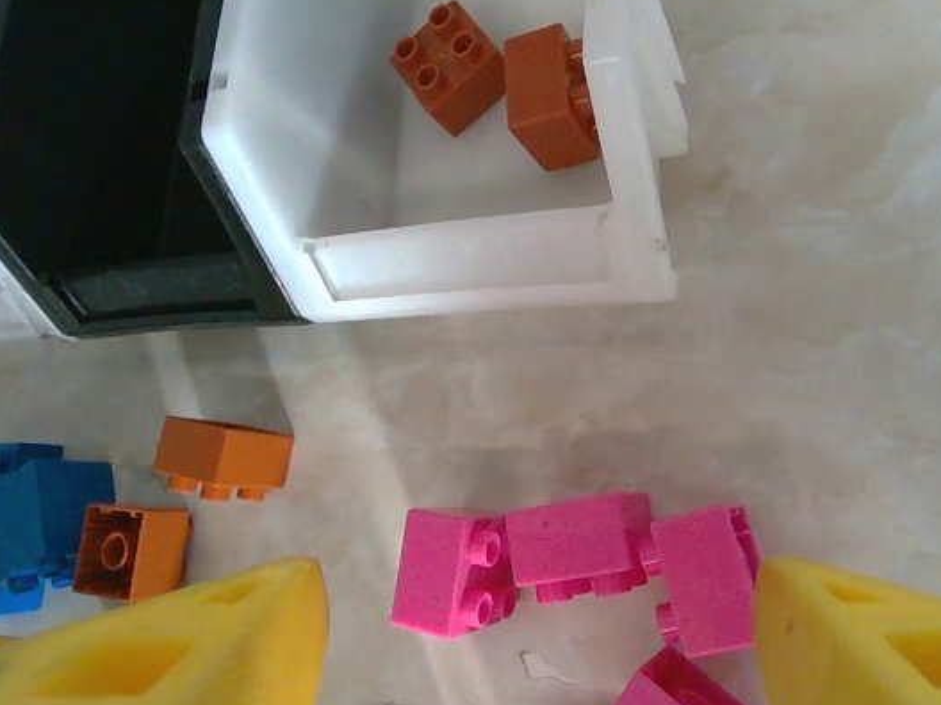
What length does the orange brick @ (212, 456) have? Tell me briefly.
Answer:
The overall length of the orange brick @ (212, 456) works out to 44 millimetres.
